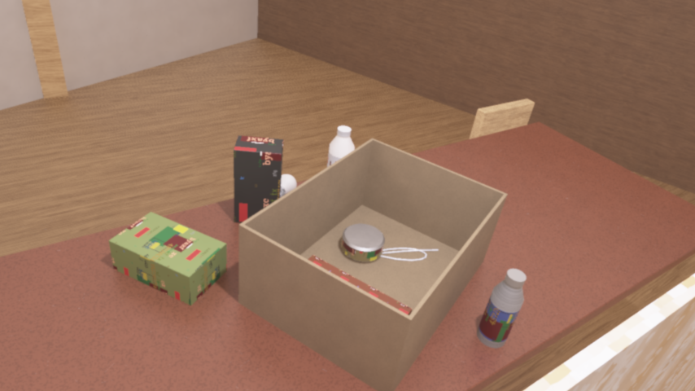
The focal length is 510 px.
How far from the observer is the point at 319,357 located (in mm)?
805

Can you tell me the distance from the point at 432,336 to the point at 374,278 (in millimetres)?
158

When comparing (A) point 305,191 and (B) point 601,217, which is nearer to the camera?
(A) point 305,191

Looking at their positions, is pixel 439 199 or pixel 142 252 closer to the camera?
pixel 142 252

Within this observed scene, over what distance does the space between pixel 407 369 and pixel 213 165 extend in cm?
230.0

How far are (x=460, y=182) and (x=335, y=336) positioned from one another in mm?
406

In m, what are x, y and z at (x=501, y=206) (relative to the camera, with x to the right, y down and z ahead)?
(0.289, 0.021, 0.955)

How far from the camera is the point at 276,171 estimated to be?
39.01 inches

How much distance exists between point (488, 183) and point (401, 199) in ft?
1.11

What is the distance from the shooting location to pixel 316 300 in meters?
0.76

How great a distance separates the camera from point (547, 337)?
898 mm

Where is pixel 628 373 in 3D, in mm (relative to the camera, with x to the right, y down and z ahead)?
(331, 209, 596)

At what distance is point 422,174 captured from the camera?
1.04 m

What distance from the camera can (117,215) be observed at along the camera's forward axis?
242.5 centimetres

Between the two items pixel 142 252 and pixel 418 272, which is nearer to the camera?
pixel 142 252

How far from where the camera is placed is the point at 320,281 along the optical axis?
733 millimetres

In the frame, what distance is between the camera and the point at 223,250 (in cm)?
89.8
